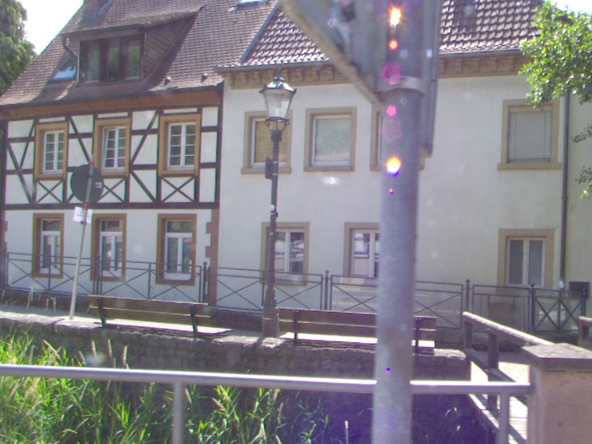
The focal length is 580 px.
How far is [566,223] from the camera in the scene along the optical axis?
12.4 meters

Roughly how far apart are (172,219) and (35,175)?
5243mm

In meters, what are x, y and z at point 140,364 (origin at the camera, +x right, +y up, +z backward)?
(-2.11, -1.89, -8.19)

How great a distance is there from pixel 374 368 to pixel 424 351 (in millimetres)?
715

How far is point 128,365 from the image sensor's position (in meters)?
8.29

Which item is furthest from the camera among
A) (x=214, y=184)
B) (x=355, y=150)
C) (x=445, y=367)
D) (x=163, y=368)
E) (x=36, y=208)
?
(x=36, y=208)

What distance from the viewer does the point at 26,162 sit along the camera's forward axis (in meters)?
19.7

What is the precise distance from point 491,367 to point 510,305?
16.9 ft

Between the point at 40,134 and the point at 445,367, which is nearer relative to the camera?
the point at 445,367

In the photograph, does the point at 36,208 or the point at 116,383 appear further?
the point at 36,208

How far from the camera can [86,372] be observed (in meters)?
8.51

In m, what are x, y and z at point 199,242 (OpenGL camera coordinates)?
(-2.59, -0.58, -16.54)

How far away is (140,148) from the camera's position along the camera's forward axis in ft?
58.0

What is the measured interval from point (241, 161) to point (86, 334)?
826 cm

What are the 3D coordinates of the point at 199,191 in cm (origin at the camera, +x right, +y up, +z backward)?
(-259, 78, -1664)

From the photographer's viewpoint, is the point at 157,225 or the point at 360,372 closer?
the point at 360,372

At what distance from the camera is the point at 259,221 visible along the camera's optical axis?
15768 millimetres

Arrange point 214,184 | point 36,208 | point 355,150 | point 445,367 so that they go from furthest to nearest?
point 36,208 > point 214,184 > point 355,150 > point 445,367

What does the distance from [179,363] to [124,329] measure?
1.02 meters

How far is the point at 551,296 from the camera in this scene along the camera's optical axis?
1249cm

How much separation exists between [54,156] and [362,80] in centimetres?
1957

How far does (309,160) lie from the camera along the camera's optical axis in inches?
603

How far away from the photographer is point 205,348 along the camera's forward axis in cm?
770
